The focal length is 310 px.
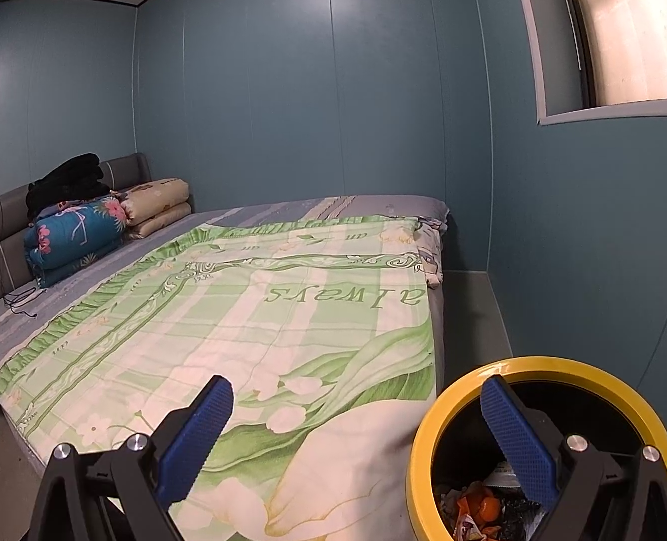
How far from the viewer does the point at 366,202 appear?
158.6 cm

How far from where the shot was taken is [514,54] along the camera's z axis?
0.81 m

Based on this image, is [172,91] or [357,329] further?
[172,91]

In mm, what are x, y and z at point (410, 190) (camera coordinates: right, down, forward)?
(440, -469, 1714)

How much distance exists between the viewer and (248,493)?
0.799 feet

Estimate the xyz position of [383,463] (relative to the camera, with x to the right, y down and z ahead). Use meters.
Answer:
(0.049, 0.199, 0.270)

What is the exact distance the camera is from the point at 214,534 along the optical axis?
7.68 inches

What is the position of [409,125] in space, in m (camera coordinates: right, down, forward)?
(0.411, -0.825, 1.566)

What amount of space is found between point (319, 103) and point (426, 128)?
0.65 m

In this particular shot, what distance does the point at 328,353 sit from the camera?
46.3cm

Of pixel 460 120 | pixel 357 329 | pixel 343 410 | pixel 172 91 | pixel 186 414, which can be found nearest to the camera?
pixel 186 414

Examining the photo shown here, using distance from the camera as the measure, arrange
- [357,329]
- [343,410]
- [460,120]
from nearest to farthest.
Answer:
[343,410] < [357,329] < [460,120]

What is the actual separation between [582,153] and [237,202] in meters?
2.03

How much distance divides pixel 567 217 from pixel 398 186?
1.20 metres

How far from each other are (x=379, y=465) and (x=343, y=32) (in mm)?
2004

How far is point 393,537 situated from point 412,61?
190.8 centimetres

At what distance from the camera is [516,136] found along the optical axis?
987 millimetres

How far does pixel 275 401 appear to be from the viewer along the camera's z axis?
375mm

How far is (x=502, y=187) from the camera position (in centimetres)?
131.8

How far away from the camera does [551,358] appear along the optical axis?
0.901 ft

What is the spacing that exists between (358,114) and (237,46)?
3.385ft

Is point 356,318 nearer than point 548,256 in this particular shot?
Yes

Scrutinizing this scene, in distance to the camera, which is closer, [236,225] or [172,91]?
[236,225]
